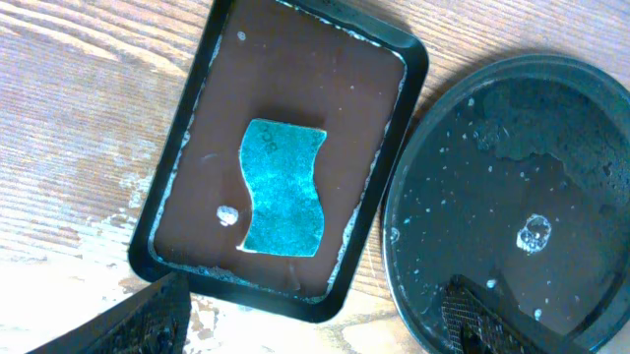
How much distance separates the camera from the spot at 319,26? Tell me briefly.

Estimated at 29.3 cm.

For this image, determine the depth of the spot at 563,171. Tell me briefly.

36.0 cm.

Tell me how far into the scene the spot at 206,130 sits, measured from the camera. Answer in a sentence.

Its depth is about 28.3 cm.

